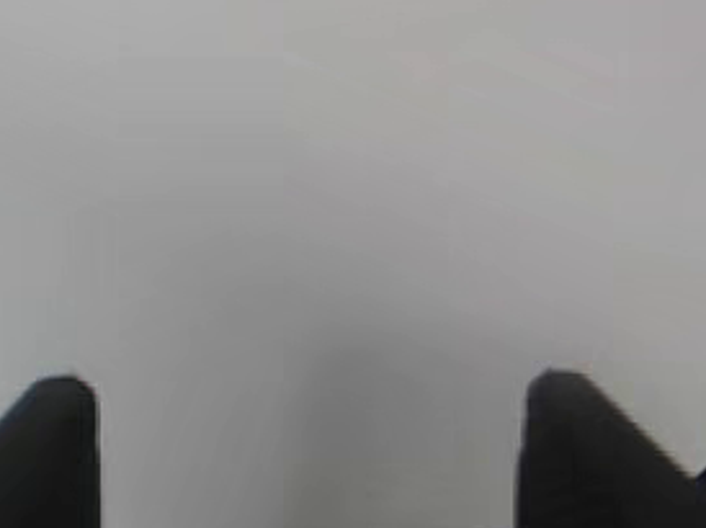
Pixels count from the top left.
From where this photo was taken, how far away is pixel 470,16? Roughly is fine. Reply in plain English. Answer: Maybe 13 inches.
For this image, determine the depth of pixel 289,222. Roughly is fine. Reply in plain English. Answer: The depth is 13 inches.
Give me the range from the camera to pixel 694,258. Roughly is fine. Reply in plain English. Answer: Roughly 13 inches from the viewpoint.
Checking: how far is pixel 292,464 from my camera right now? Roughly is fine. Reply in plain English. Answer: 13 inches from the camera.
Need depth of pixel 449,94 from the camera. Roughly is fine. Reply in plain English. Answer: Close to 13 inches.
